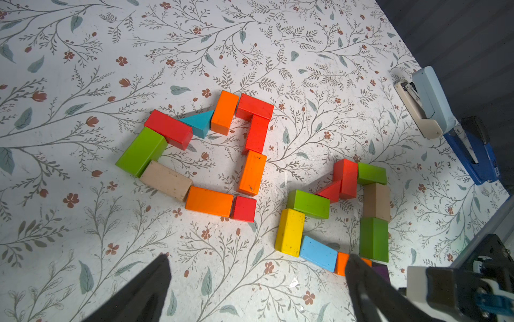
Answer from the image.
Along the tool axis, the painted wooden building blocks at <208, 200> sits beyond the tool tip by 5.2 in.
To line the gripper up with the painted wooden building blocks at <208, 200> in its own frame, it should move 2.6 in to the left and 2.6 in down.
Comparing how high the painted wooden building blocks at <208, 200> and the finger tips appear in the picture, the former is higher.
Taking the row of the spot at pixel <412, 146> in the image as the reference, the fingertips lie below it.
